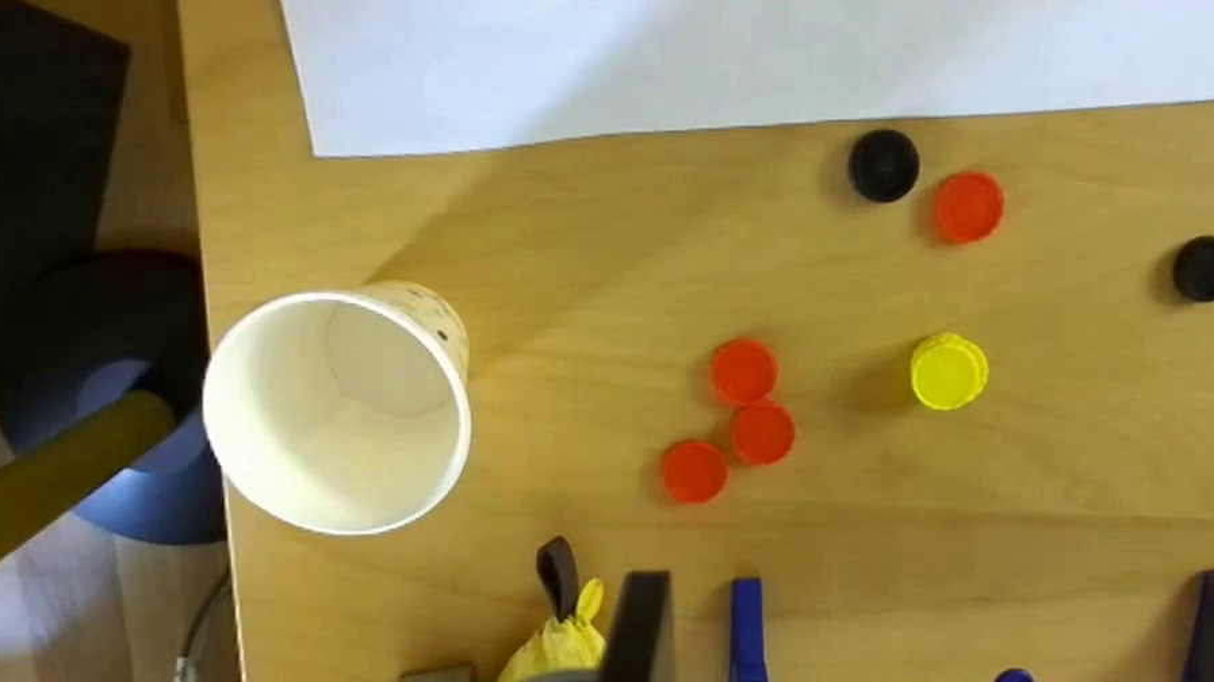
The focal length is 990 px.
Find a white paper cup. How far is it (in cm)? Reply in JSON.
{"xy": [340, 413], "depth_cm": 44.2}
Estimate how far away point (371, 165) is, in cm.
42.5
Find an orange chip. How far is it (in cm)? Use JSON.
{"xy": [692, 472], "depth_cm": 48.6}
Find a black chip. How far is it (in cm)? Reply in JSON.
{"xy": [885, 168], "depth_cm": 44.2}
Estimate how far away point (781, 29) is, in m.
0.421
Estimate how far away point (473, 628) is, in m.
0.509
